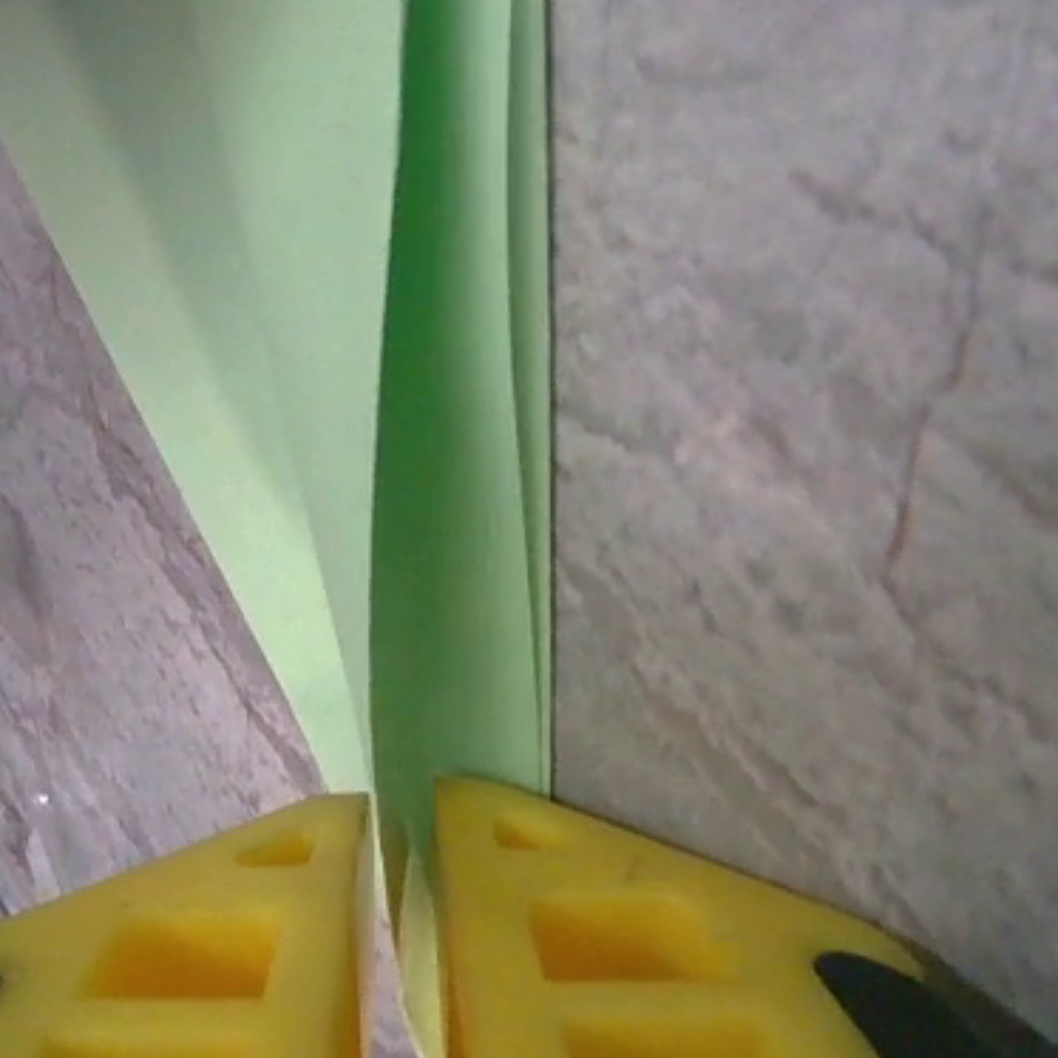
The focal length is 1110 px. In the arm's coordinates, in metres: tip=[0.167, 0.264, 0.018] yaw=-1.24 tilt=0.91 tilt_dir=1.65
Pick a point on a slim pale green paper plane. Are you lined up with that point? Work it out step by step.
Slim pale green paper plane: pixel (256, 66)
Going straight down, the gripper lands at: (407, 840)
Offset right in the picture: about -0.012 m
Offset up in the picture: about 0.063 m
Picture right, in the arm's axes = (cos(yaw), sin(yaw)) = (cos(-1.24), sin(-1.24)) = (0.325, -0.946)
Picture up, in the arm's axes = (-sin(yaw), cos(yaw)) = (0.946, 0.325)
Move = offset right * picture right + offset up * picture up = -0.012 * (0.325, -0.946) + 0.063 * (0.946, 0.325) = (0.056, 0.032) m
Goal = tip + move = (0.167, 0.264) + (0.056, 0.032) = (0.223, 0.296) m
Length of the move = sqrt(0.056^2 + 0.032^2) = 0.064 m
Lined up (within 0.02 m)? 0.064 >= 0.02, so no
